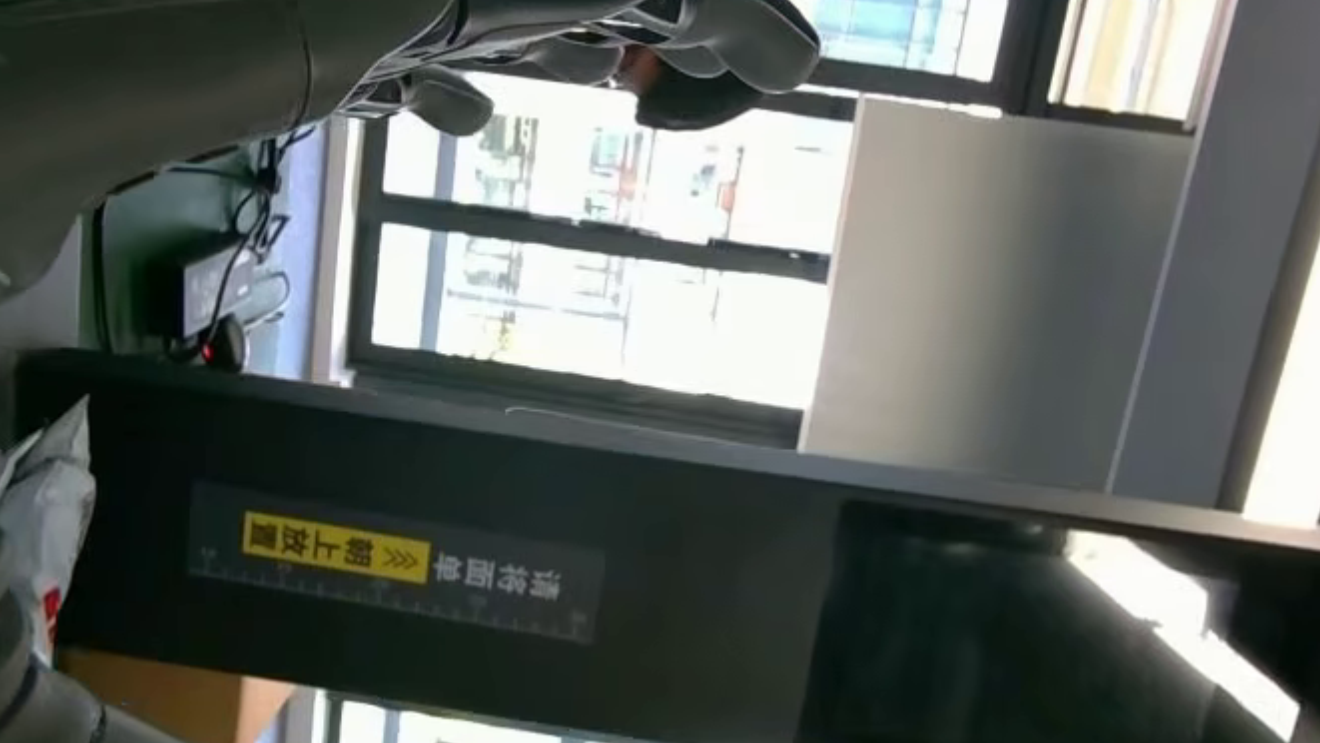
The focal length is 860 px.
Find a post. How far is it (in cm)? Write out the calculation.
Pixel: (1267, 150)
Edges: (1199, 134), (1318, 167)
Size in pixels = sqrt((1318 - 1199)**2 + (167 - 134)**2) = 123 px
Actual size ~ 22.8 cm
Distance = focal length * actual size / size in pixels = 860 * 22.8 / 123 = 159.4 cm
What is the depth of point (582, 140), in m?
2.246
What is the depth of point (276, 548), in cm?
41.5
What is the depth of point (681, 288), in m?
2.363
